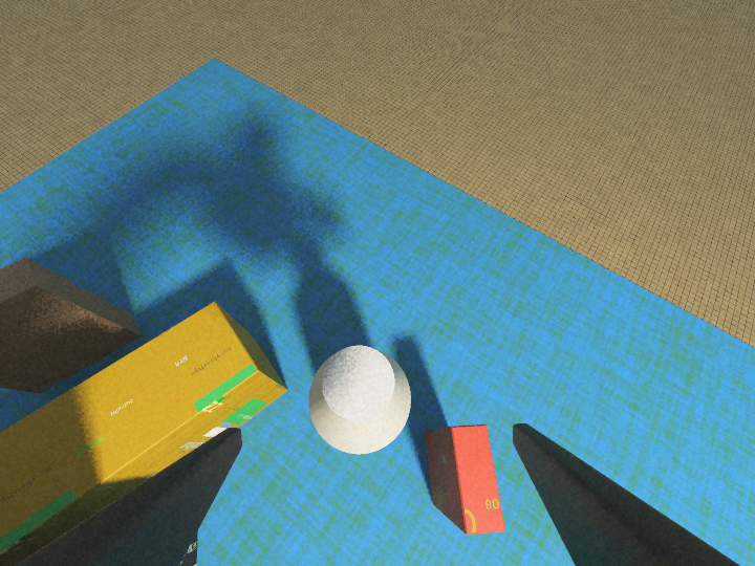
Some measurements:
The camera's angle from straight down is 26°.
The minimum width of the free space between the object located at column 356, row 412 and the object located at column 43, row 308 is 0.189m.
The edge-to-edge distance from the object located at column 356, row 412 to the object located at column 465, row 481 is 0.028m.
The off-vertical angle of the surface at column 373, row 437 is 24°.
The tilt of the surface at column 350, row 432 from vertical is 24°.
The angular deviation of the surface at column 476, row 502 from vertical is 90°.
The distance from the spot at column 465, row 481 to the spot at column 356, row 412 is 0.099m.
